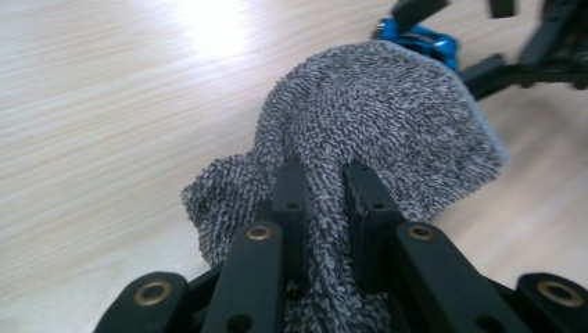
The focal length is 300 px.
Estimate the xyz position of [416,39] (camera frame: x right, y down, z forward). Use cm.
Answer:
(9.8, -10.1, 23.9)

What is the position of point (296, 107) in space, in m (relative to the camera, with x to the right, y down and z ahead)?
(0.001, -0.023, 0.118)

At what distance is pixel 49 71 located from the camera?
20.4 centimetres

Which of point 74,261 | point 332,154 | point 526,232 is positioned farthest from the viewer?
point 526,232

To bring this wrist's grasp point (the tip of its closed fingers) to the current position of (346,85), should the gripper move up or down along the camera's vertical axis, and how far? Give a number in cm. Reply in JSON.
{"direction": "up", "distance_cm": 3.9}

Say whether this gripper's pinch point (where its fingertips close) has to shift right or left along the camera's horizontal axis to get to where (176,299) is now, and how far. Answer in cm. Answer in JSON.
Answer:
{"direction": "left", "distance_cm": 3.1}

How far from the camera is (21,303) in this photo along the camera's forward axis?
5.28 inches

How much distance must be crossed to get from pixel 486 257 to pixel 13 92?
1.007 ft

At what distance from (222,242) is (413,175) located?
6.7cm

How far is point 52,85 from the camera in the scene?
19.8cm

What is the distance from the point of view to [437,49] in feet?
0.758

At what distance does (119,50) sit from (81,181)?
0.111 m

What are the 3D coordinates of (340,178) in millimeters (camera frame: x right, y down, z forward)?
(14, 4, 92)

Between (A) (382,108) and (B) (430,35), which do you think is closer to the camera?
(A) (382,108)

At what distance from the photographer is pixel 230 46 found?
0.786 ft

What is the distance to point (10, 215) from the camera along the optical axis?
6.01 inches

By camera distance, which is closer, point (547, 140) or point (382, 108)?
point (382, 108)

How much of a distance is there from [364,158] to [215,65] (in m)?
0.168

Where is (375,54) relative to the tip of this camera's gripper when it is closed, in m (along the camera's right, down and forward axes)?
(0.025, -0.055, 0.014)

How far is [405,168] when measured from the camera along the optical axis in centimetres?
10.2

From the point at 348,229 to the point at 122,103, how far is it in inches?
7.18

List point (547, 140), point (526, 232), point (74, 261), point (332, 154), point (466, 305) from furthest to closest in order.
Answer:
point (547, 140)
point (526, 232)
point (74, 261)
point (332, 154)
point (466, 305)

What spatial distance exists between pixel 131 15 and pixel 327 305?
0.274m

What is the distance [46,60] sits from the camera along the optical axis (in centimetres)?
20.9

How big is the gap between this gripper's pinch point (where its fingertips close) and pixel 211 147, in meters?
0.098

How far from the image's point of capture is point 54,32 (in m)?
0.224

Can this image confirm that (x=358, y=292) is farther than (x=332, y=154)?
No
